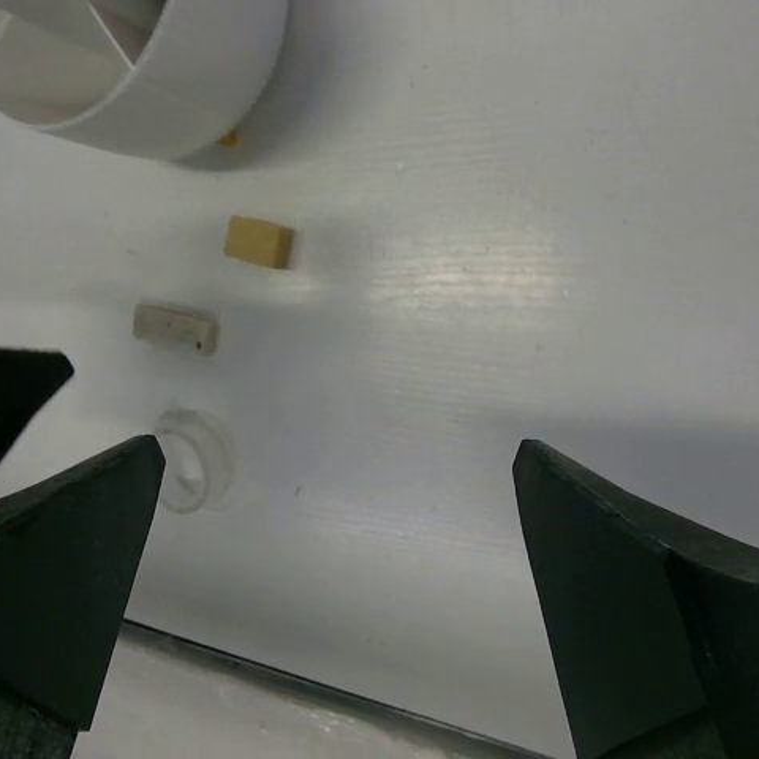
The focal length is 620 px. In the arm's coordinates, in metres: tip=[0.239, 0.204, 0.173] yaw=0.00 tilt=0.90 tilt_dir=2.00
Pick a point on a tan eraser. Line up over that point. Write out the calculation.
Tan eraser: pixel (261, 244)
Where the gripper would land: (504, 394)
Gap right in the image ≈ -0.125 m
Gap up in the image ≈ 0.074 m
Image right, in the arm's axes = (cos(yaw), sin(yaw)) = (cos(0.00), sin(0.00)) = (1.000, 0.000)
Image up, in the arm's axes = (-sin(yaw), cos(yaw)) = (0.000, 1.000)
Move = gap right × image right + gap up × image up = -0.125 × (1.000, 0.000) + 0.074 × (0.000, 1.000) = (-0.125, 0.074) m
Goal = tip + move = (0.239, 0.204) + (-0.125, 0.074) = (0.114, 0.278) m
Length of the move = √((-0.125)² + 0.074²) = 0.145 m
Lined up already (within 0.02 m)? 0.145 ≥ 0.02, so no
